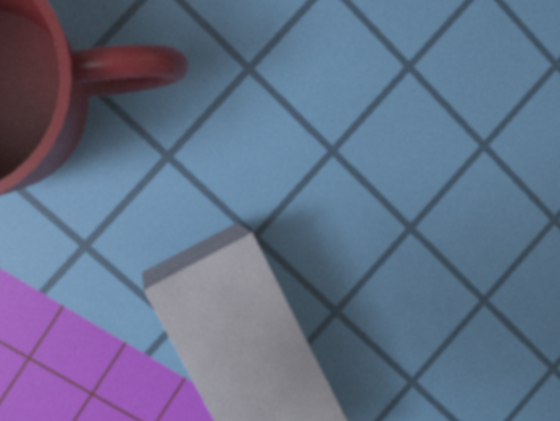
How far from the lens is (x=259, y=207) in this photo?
297 mm

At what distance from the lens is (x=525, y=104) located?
320mm

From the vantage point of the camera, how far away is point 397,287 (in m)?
0.313

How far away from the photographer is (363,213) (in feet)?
1.008

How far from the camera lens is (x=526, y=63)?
318 mm

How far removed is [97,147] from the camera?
28.0cm

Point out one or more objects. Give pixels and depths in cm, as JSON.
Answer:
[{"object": "block", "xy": [252, 365], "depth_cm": 26.0}]
